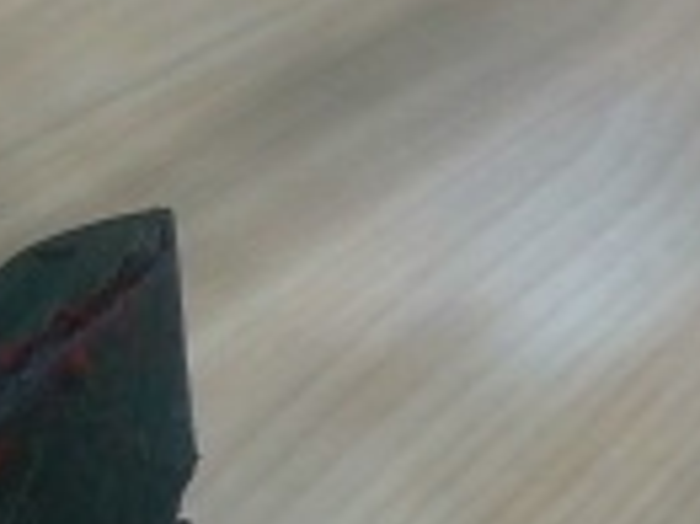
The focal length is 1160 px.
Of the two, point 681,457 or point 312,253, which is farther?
point 312,253

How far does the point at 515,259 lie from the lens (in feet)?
0.841

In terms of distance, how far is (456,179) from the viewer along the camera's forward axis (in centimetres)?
26.9

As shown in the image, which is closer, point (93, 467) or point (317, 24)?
point (93, 467)

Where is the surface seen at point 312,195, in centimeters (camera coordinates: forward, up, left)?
(27.0, 1.5, 0.8)

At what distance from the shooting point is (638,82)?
0.281 meters

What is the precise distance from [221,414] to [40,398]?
0.167 meters

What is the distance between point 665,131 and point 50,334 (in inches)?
8.59

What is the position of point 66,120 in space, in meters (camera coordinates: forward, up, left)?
(0.287, 0.034, 0.065)

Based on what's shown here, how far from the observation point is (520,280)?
25.3 centimetres

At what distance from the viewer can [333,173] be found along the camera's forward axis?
273 mm

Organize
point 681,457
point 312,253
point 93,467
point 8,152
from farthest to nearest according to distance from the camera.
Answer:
point 8,152 → point 312,253 → point 681,457 → point 93,467

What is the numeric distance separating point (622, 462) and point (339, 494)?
0.056 m

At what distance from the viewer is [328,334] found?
0.250 meters

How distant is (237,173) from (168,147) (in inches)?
0.72

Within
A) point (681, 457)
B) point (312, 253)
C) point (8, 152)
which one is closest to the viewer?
point (681, 457)

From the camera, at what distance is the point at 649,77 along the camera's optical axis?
28.2cm

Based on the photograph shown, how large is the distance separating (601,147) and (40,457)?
21.5cm

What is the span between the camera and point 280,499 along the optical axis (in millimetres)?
230

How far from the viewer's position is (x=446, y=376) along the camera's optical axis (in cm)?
24.2

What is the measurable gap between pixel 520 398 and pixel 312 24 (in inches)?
4.58

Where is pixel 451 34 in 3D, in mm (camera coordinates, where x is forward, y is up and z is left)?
(294, 58, -26)

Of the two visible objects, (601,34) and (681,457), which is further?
(601,34)
